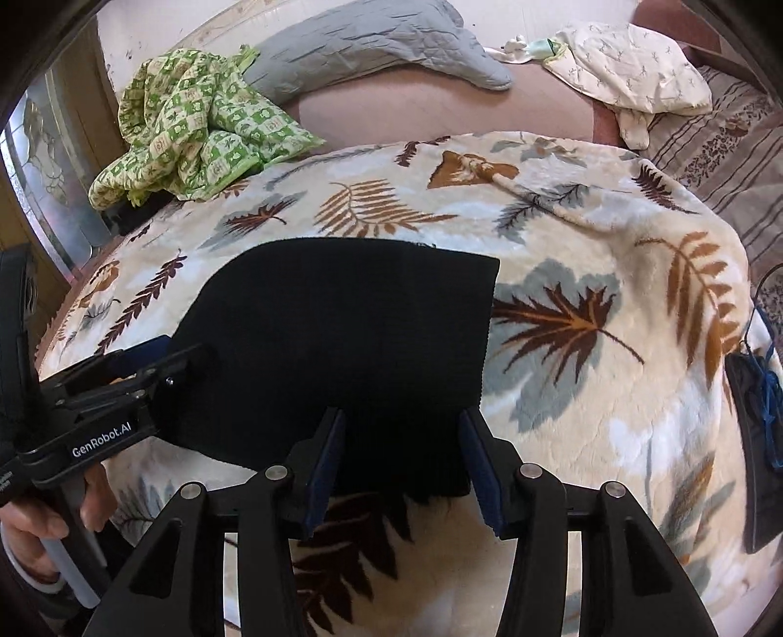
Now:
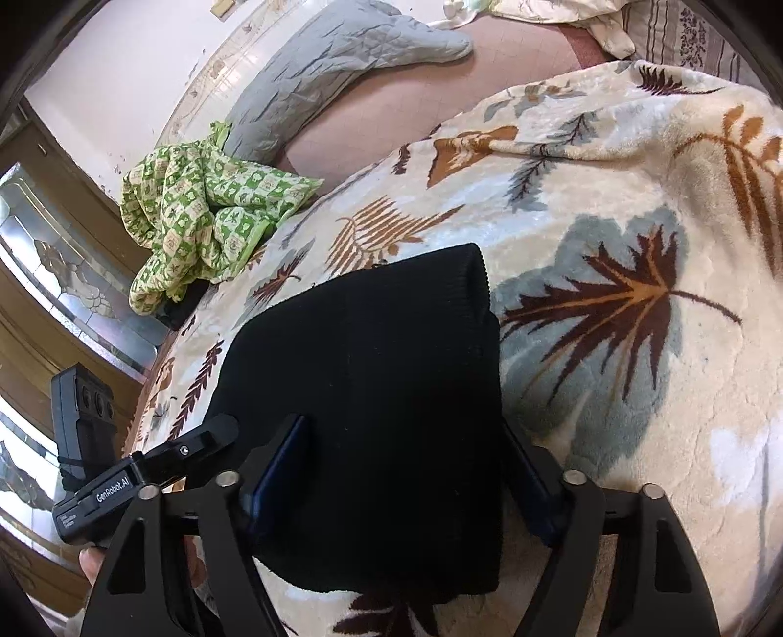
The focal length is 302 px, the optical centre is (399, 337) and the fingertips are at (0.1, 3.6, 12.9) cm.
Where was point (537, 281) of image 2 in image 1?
[507, 291]
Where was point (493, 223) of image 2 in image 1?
[480, 239]
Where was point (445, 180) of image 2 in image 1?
[444, 188]
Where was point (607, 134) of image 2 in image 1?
[591, 208]
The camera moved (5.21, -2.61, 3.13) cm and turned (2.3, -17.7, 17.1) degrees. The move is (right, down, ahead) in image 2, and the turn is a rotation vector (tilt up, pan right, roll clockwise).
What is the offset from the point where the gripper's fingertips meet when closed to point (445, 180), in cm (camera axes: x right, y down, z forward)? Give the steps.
Match in image 1: (444, 188)
Lens distortion: too large to triangulate
Depth by eye ≈ 28.3 cm
Right of the camera ≈ 4.8 cm
Down from the camera ≈ -16.5 cm
Offset = (right, down, depth) - fingertips = (4.8, -16.5, 28.3) - (0.1, 3.6, 12.9) = (4.7, -20.1, 15.4) cm
Would the fingertips close on that exact spot? no
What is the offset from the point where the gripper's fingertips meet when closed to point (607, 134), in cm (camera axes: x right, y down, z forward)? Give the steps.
Match in image 1: (591, 208)
Lens distortion: too large to triangulate
Depth by eye ≈ 15.2 cm
Right of the camera ≈ 16.2 cm
Down from the camera ≈ -15.9 cm
Offset = (right, down, depth) - fingertips = (16.2, -15.9, 15.2) - (0.1, 3.6, 12.9) = (16.1, -19.5, 2.3) cm
Would the fingertips close on that exact spot? no
